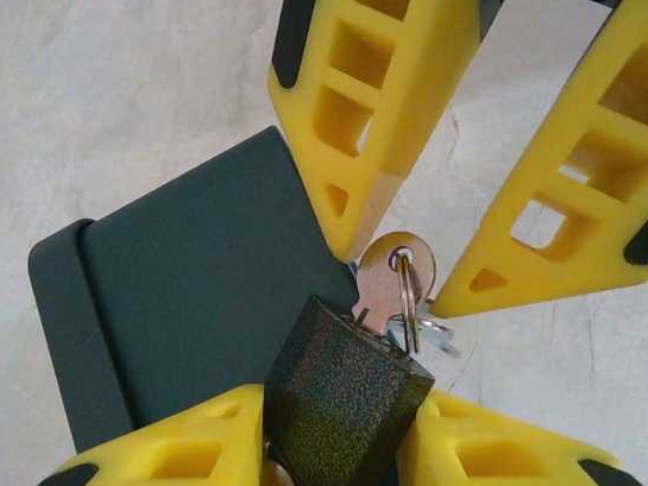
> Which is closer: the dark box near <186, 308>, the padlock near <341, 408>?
padlock
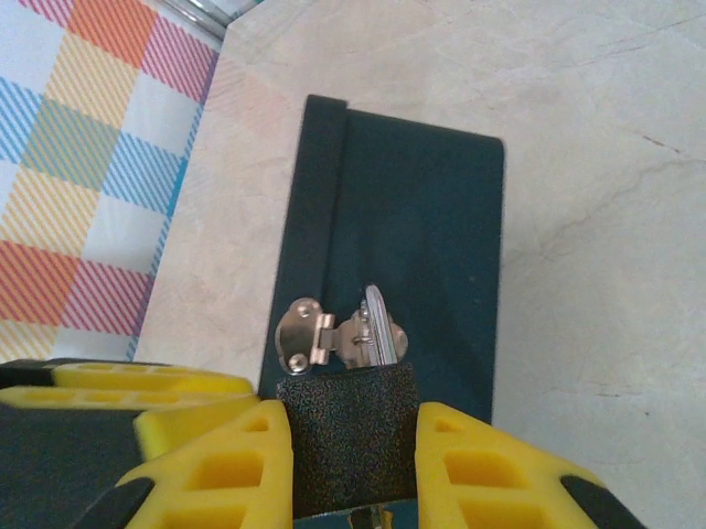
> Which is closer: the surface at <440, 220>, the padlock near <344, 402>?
padlock near <344, 402>
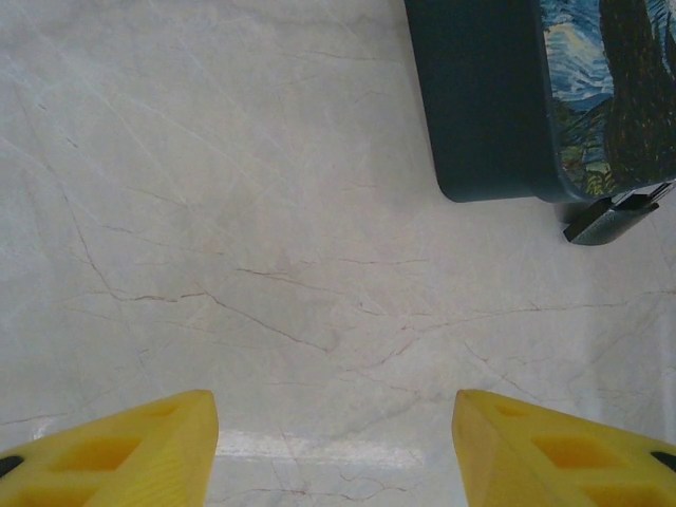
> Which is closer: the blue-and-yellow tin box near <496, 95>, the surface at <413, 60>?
blue-and-yellow tin box near <496, 95>
